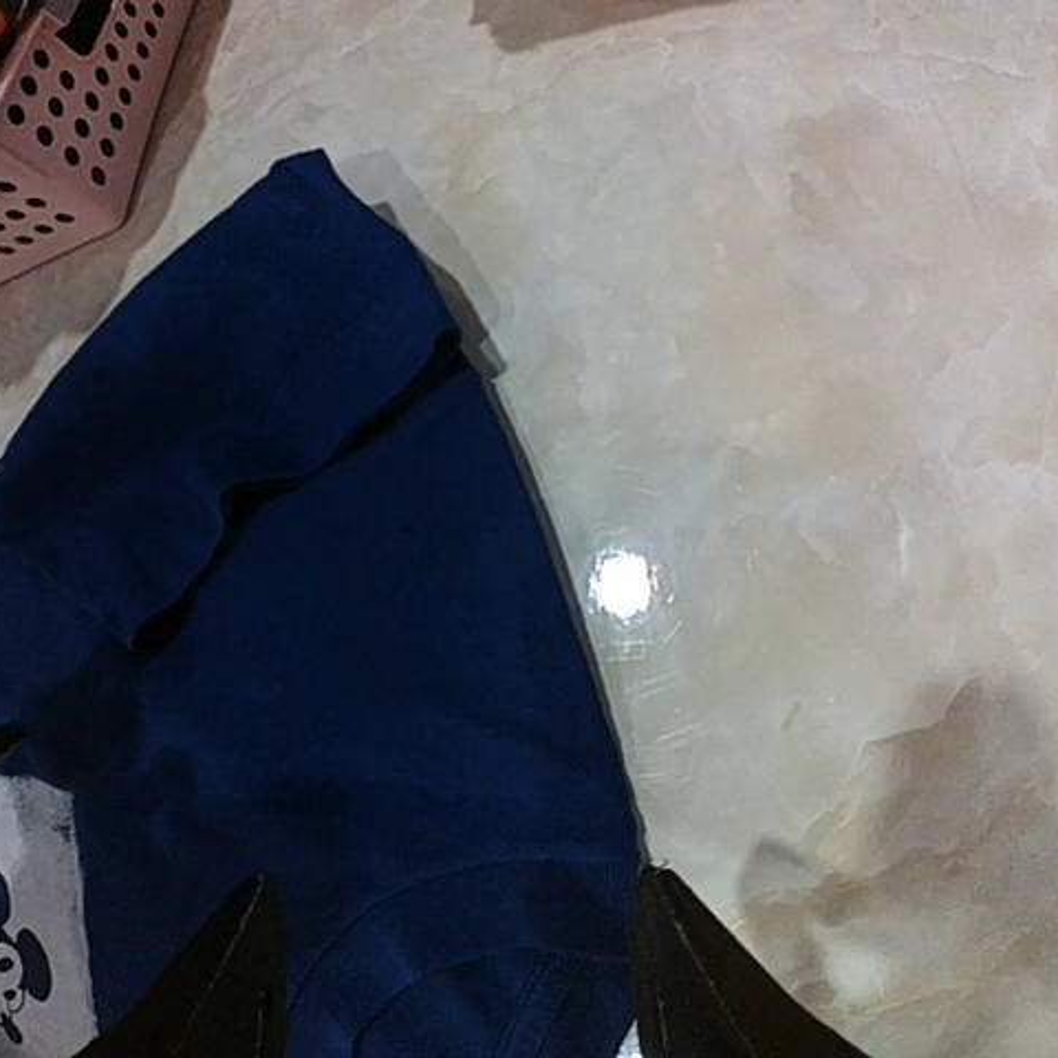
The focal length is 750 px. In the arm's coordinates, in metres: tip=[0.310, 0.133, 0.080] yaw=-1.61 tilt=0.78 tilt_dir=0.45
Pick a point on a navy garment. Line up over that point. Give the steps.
Navy garment: at (252, 583)
Going straight down, the gripper lands at: (589, 833)
Gap right in the image ≈ -0.092 m
Gap up in the image ≈ 0.063 m
Image right, in the arm's axes = (cos(yaw), sin(yaw)) = (cos(-1.61), sin(-1.61)) = (-0.039, -0.999)
Image up, in the arm's axes = (-sin(yaw), cos(yaw)) = (0.999, -0.039)
Move = gap right × image right + gap up × image up = -0.092 × (-0.039, -0.999) + 0.063 × (0.999, -0.039) = (0.067, 0.089) m
Goal = tip + move = (0.310, 0.133) + (0.067, 0.089) = (0.377, 0.222) m
Length of the move = √(0.067² + 0.089²) = 0.111 m
Lined up already (within 0.02 m)? 0.111 ≥ 0.02, so no
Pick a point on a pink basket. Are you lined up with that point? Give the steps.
Pink basket: at (36, 186)
Going straight down, the gripper lands at: (589, 833)
Gap right in the image ≈ -0.177 m
Gap up in the image ≈ 0.212 m
Image right, in the arm's axes = (cos(yaw), sin(yaw)) = (cos(-1.61), sin(-1.61)) = (-0.039, -0.999)
Image up, in the arm's axes = (-sin(yaw), cos(yaw)) = (0.999, -0.039)
Move = gap right × image right + gap up × image up = -0.177 × (-0.039, -0.999) + 0.212 × (0.999, -0.039) = (0.219, 0.169) m
Goal = tip + move = (0.310, 0.133) + (0.219, 0.169) = (0.529, 0.302) m
Length of the move = √(0.219² + 0.169²) = 0.277 m
Lined up (within 0.02 m)? 0.277 ≥ 0.02, so no
